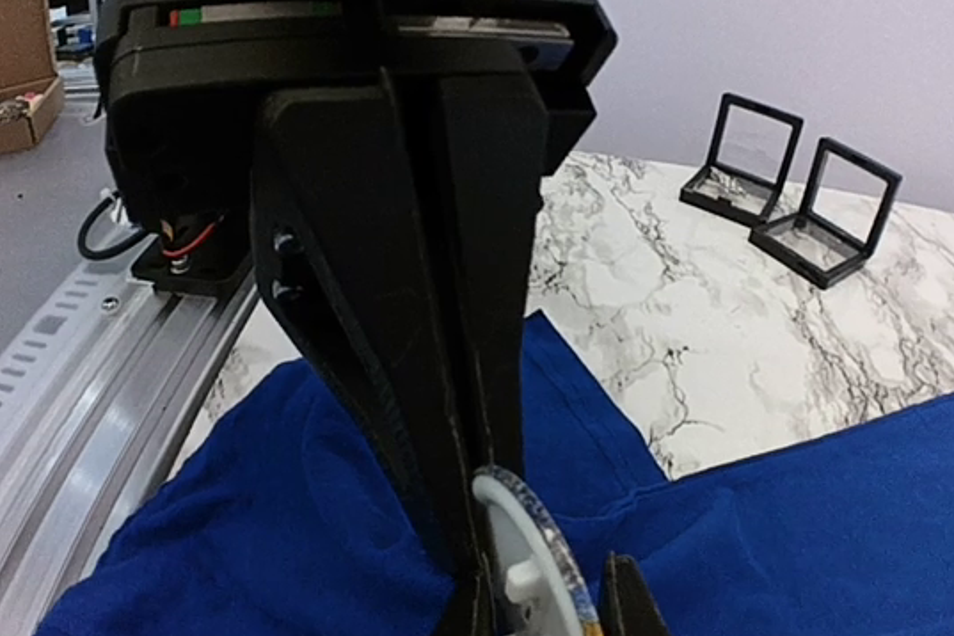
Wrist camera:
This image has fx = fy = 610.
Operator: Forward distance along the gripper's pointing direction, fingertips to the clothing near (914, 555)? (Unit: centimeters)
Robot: 7.2 cm
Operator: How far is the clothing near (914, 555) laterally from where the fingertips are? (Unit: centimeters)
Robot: right: 16.4 cm
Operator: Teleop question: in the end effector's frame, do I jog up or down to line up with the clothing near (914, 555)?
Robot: down
